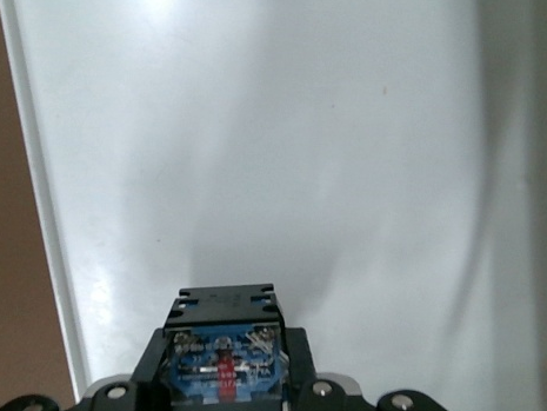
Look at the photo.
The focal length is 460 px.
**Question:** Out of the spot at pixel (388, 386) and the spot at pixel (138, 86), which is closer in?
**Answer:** the spot at pixel (138, 86)

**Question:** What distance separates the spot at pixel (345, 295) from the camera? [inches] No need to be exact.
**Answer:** 9 inches

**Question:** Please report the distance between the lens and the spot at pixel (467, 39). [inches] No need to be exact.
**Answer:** 8 inches

